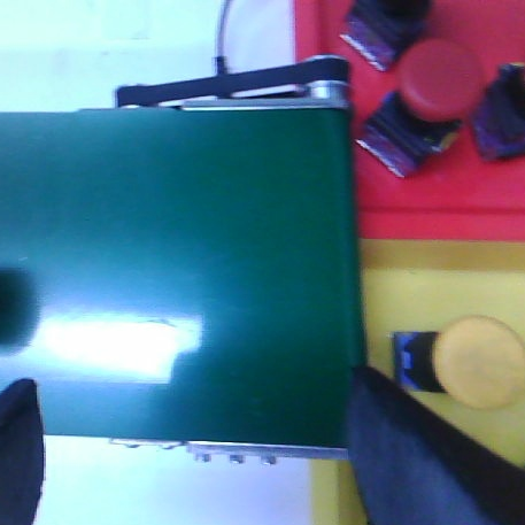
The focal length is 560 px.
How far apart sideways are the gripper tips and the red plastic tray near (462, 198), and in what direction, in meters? Approximately 0.151 m right.
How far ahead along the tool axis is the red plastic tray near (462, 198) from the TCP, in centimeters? 20.9 cm more.
